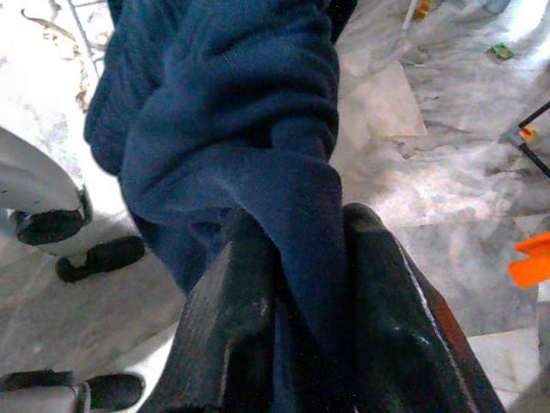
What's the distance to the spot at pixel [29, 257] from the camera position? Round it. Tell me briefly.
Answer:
Its depth is about 77 cm.
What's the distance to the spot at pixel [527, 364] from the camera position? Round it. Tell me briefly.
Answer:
Its depth is about 81 cm.
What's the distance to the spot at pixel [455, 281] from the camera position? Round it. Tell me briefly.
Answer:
Its depth is about 87 cm.
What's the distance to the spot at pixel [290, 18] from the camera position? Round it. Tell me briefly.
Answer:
Its depth is about 9 cm.
